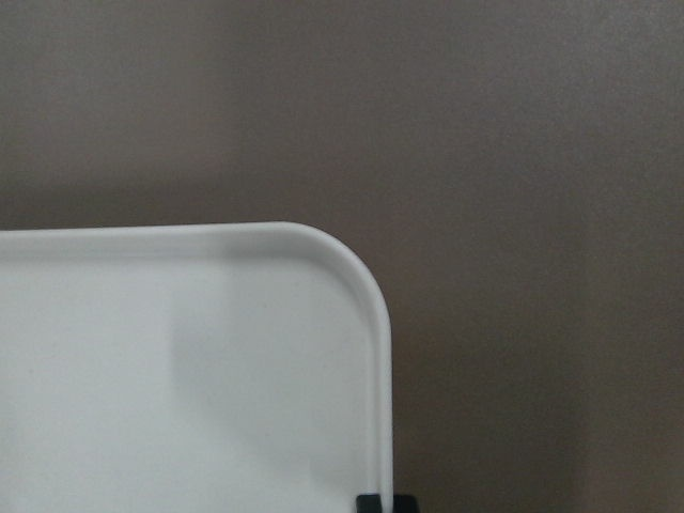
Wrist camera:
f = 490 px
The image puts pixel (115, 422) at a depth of 17 cm.
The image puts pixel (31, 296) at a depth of 18 cm.
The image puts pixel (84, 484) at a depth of 18 cm.
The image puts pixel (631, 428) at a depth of 17 cm.
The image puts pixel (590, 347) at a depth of 18 cm.
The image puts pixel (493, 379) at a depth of 19 cm.
